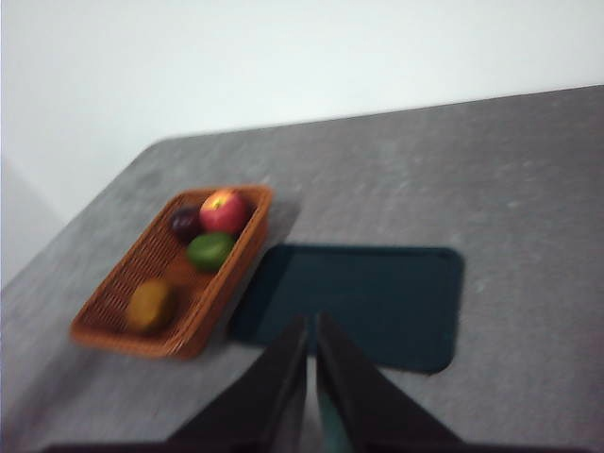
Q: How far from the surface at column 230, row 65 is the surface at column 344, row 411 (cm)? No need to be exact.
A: 86 cm
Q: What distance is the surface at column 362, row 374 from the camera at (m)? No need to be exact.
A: 0.09 m
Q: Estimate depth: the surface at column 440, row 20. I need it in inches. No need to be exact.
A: 26 in
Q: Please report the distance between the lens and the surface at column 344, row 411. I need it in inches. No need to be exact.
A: 3 in
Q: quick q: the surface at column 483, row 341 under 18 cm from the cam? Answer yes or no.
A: No
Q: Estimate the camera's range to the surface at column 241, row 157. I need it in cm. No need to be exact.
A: 86 cm
